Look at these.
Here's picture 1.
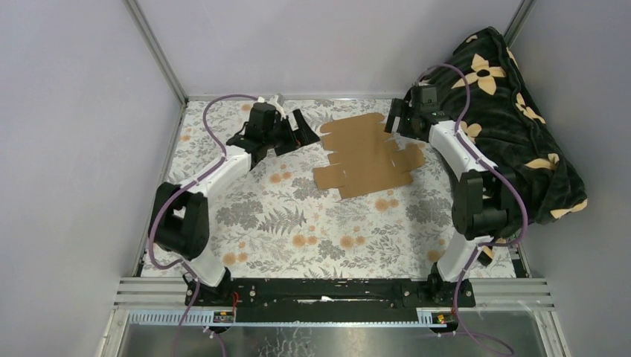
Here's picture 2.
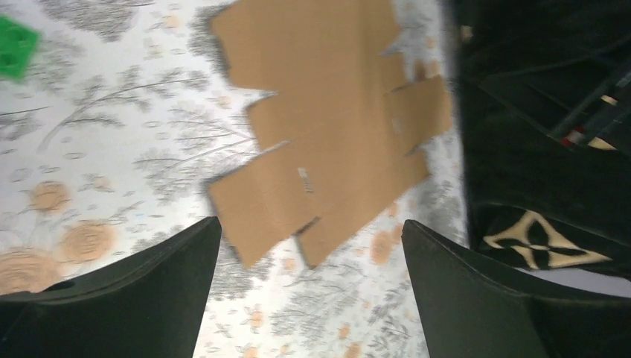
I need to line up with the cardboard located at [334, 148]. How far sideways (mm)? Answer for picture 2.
right by 22 millimeters
